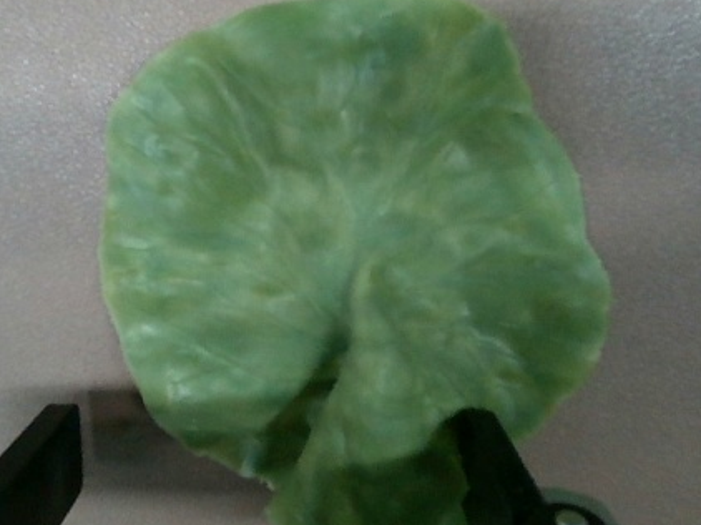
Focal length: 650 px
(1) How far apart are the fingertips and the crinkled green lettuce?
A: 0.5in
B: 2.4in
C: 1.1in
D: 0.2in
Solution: B
